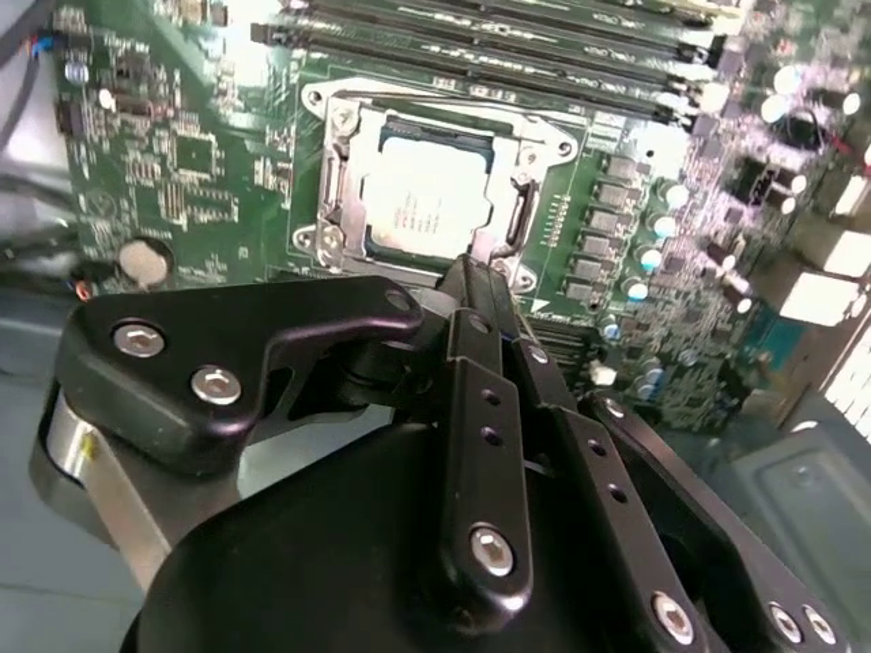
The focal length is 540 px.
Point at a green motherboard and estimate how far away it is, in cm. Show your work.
Location: (600, 148)
Edge pixels: (79, 214), (815, 214)
Span in pixels = 815 − 79 = 736 px
True span ≈ 29.6 cm
Distance from the camera = focal length × true span ÷ span in pixels = 540 × 29.6 ÷ 736 = 21.7 cm
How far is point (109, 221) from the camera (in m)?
0.225
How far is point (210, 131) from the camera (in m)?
0.206
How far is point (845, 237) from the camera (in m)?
0.187
